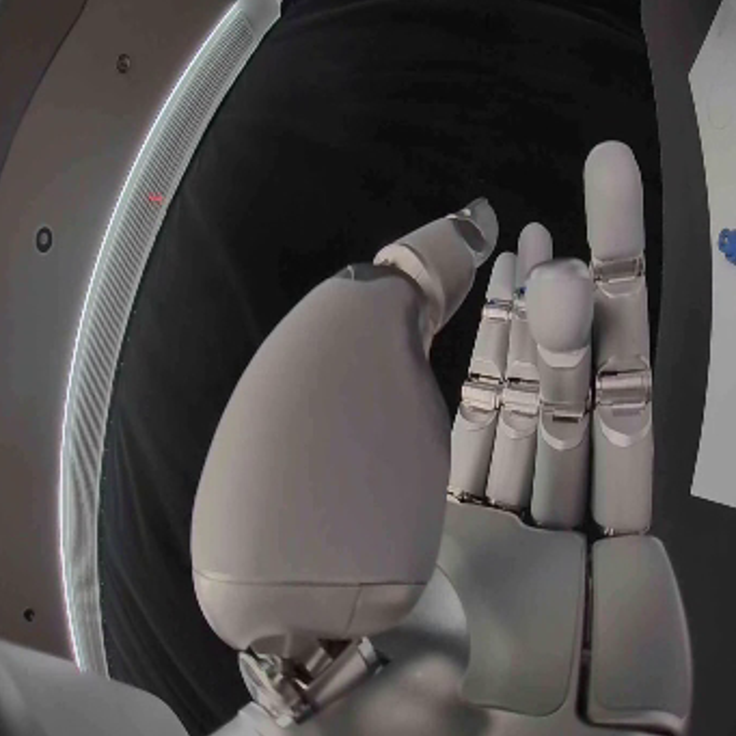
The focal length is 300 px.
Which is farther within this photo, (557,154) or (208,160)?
(208,160)

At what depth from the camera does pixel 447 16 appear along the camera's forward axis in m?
0.500

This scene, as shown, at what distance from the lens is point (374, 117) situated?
549 millimetres

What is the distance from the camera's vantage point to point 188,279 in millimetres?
768

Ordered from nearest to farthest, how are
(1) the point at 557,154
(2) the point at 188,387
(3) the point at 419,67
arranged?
(1) the point at 557,154
(3) the point at 419,67
(2) the point at 188,387

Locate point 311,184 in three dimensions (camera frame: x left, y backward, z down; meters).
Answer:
(0.135, -0.600, -0.320)

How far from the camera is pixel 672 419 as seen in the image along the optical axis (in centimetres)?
18.6

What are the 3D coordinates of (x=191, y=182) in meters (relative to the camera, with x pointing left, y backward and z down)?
(0.648, -0.869, -0.492)

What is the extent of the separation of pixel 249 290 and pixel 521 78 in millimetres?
685

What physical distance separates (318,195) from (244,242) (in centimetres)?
22.1

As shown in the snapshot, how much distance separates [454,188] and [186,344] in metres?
0.733

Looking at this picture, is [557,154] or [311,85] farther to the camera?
[311,85]

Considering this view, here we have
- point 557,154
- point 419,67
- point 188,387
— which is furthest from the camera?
point 188,387

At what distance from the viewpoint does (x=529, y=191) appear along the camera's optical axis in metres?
0.380

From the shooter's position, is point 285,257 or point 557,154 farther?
point 285,257

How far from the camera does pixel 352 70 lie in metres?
0.608

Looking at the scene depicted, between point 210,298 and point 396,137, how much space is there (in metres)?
0.550

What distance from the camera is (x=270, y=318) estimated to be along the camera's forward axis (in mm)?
603

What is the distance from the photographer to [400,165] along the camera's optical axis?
50.3 centimetres

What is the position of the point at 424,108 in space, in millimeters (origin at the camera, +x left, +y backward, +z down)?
(-98, -494, -422)

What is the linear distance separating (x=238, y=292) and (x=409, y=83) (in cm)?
54.7

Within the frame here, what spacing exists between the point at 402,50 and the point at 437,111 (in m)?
0.230

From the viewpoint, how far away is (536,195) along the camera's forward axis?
0.375 meters
